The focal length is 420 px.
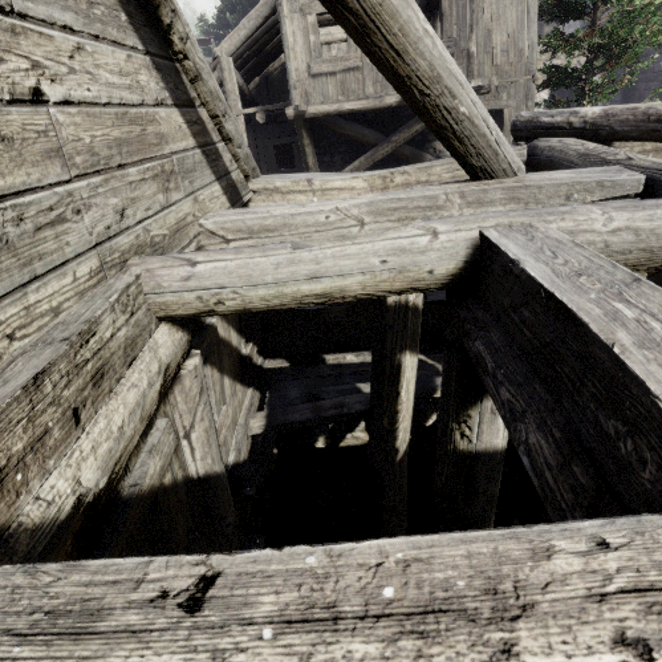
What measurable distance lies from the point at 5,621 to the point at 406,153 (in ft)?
45.9

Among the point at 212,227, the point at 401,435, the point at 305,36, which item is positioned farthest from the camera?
the point at 305,36

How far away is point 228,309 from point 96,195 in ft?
3.22

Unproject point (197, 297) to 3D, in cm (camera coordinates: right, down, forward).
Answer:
(-84, -20, 270)

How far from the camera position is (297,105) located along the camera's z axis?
1136 cm

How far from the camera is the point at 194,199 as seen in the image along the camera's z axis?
13.3 feet

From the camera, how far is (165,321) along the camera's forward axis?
2.98 meters

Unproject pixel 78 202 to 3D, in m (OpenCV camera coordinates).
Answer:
(-1.36, -0.69, 2.36)

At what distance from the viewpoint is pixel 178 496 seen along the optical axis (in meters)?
3.16

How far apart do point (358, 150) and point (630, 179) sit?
11.3 meters

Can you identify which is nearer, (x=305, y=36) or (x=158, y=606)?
(x=158, y=606)

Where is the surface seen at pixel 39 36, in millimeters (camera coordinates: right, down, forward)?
(-1457, -1468, 2233)

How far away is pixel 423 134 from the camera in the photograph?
13691mm

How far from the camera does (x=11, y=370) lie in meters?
1.68

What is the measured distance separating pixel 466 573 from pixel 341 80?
498 inches

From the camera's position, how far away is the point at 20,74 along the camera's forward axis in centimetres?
207

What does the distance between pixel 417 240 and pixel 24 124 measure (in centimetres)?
206

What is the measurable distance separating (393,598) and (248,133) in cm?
1768

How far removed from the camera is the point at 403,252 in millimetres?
2591

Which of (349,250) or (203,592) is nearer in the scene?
(203,592)

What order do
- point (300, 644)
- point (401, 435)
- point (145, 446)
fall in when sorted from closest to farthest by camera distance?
1. point (300, 644)
2. point (145, 446)
3. point (401, 435)

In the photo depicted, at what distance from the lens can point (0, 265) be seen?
180cm

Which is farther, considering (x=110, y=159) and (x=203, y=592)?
(x=110, y=159)
